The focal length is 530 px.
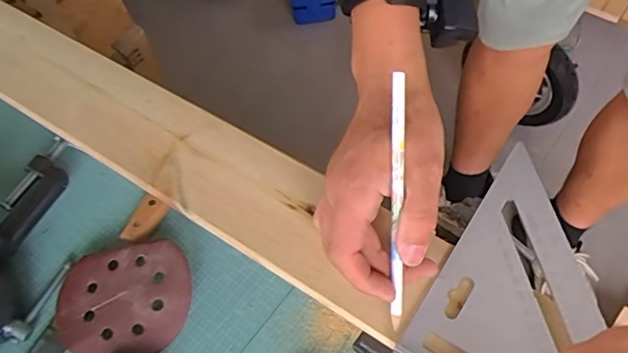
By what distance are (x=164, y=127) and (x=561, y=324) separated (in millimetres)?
338

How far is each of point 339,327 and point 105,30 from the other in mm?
1101

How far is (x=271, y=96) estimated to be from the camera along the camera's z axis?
1.335m

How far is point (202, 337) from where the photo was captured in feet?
1.538

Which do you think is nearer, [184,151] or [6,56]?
[184,151]

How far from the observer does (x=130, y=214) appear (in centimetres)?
52.8

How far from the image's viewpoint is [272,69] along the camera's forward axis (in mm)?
1364

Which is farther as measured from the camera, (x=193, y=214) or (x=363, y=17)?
(x=193, y=214)

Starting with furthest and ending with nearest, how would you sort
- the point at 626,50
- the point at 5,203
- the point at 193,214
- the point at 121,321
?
1. the point at 626,50
2. the point at 5,203
3. the point at 121,321
4. the point at 193,214

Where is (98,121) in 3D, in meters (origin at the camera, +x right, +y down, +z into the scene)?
(-0.184, -0.047, 0.463)

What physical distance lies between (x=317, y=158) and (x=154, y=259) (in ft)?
2.567

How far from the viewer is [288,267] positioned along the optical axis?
0.377m

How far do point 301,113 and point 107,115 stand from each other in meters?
0.852

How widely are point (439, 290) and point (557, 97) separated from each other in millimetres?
805

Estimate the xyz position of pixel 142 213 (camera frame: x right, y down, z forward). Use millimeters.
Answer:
(-164, 35, 518)

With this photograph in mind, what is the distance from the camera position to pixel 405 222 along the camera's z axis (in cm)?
31.8

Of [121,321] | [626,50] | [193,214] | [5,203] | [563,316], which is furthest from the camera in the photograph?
[626,50]

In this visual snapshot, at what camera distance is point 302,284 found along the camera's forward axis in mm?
371

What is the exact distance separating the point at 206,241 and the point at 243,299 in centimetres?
7.2

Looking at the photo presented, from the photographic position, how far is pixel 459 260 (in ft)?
1.201

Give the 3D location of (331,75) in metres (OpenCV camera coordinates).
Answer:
(0.046, -0.253, 1.345)

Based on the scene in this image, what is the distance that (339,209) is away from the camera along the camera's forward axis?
0.324 meters

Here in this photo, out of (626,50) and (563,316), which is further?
(626,50)
